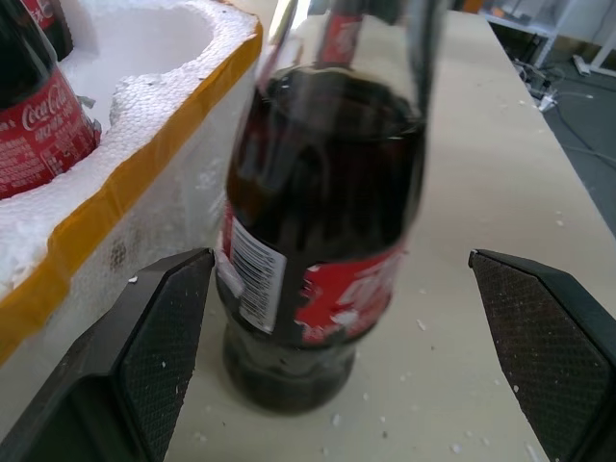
distance camera to the surface at <509, 330>: 3.3 inches.
distance camera to the surface at <556, 286>: 2.8 inches.
distance camera to the surface at <481, 75>: 16.7 inches.
distance camera to the surface at <136, 300>: 2.7 inches.
distance camera to the surface at <592, 438>: 2.4 inches.
distance camera to the surface at <266, 200>: 3.5 inches.
the surface at <248, 251> camera depth: 3.9 inches.
measured distance the surface at <266, 200> to the surface at <136, 300>: 1.4 inches.
